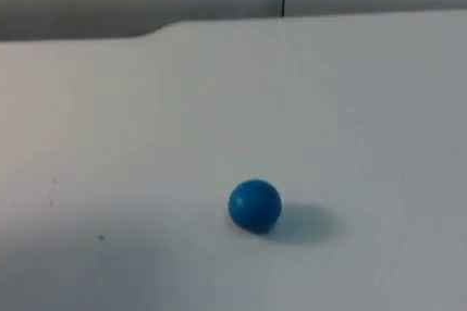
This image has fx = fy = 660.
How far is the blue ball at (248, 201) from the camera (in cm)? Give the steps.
Real span ≈ 4.1 cm
Edges: (231, 193), (278, 217)
Span in the image = √((278 - 231)² + (217 - 193)²) = 53 px
Distance = focal length × real span / span in the image = 660 × 4.1 / 53 = 51.1 cm
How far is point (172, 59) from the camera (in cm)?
70.3
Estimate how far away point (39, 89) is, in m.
0.675
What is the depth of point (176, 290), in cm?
51.0
